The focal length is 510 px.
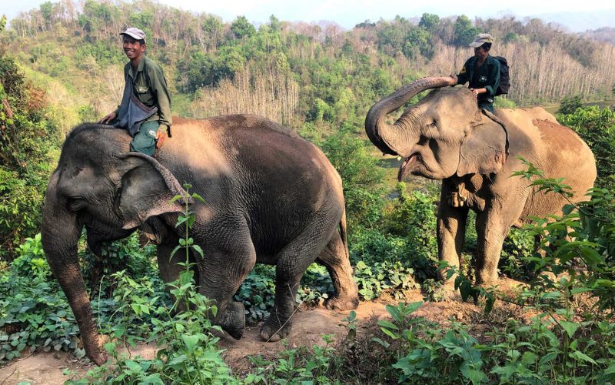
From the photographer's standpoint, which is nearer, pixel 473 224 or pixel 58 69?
pixel 473 224

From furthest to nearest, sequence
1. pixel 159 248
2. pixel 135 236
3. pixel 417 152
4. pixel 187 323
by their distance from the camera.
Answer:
pixel 135 236 → pixel 417 152 → pixel 159 248 → pixel 187 323

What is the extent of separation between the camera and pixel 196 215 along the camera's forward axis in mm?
4266

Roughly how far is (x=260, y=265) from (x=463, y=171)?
2831 mm

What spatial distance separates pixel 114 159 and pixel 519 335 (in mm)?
3428

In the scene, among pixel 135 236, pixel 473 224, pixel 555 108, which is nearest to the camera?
pixel 135 236

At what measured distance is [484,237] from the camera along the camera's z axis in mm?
6184

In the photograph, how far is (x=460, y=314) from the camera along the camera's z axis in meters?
5.72

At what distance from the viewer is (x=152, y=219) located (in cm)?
432

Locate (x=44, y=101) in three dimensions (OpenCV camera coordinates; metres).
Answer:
(-9.77, -3.38, 18.78)

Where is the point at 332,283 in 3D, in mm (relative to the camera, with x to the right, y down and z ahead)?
(306, 1115, 6195)

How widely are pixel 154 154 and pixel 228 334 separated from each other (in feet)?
6.38

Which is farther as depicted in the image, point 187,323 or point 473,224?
point 473,224

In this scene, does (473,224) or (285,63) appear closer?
(473,224)

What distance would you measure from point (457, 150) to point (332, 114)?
63.7 m

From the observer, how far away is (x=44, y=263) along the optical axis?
5973 mm

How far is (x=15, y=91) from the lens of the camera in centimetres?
1423

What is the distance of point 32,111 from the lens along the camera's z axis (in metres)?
15.3

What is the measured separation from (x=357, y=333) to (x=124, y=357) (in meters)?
2.50

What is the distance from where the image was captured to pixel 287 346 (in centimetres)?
433

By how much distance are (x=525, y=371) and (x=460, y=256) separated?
14.5 feet

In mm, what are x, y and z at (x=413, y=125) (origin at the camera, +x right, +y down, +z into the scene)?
(1169, -739, 5559)

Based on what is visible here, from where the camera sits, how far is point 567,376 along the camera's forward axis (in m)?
2.85
